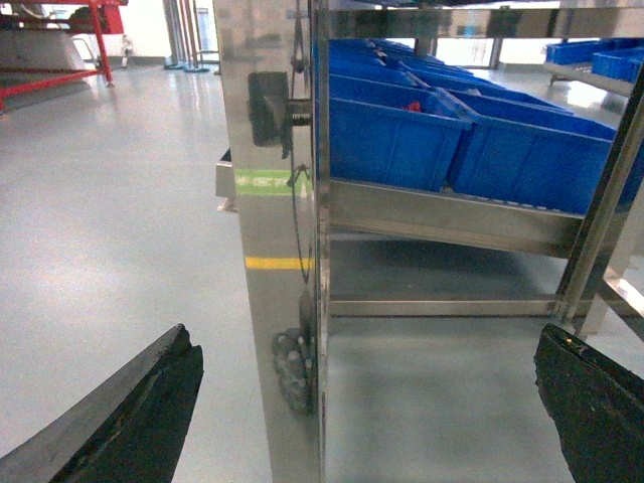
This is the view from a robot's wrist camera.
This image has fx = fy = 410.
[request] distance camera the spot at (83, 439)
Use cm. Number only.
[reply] 6.5
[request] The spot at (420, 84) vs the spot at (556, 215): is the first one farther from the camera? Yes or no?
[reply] yes
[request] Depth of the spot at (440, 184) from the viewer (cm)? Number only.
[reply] 88.4
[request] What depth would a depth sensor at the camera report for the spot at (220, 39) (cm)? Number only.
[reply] 16.4
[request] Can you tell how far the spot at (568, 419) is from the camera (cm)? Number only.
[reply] 9.0
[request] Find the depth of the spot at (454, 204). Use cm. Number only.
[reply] 85.5
